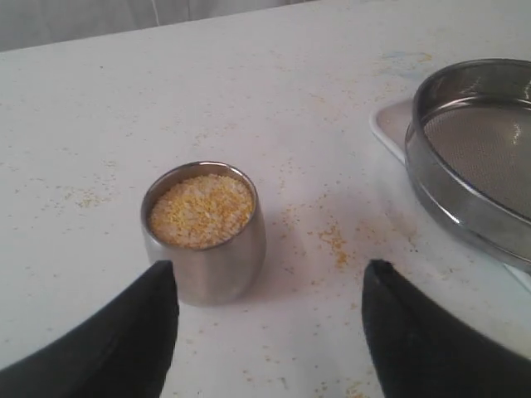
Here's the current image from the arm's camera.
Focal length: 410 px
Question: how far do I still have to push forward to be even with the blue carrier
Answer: Not in this picture.

Question: Find any grains and give the pixel.
Answer: (x=201, y=210)

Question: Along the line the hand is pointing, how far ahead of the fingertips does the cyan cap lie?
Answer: No cyan cap in this image.

Question: Where in the image can you see the small steel cup?
Answer: (x=208, y=265)

